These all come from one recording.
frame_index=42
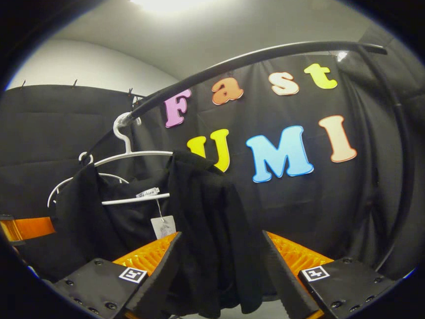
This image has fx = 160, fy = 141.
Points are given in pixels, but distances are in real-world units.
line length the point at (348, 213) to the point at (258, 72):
47.8 in
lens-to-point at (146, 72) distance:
97.6 in
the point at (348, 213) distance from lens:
22.8 in
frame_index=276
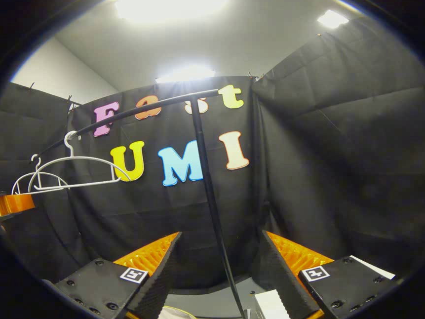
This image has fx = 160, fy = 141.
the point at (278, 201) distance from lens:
34.2 in
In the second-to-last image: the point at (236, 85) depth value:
39.2 in
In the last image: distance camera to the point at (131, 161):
42.0 in
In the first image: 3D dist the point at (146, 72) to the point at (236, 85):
98.7 in
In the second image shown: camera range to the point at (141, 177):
40.8 in
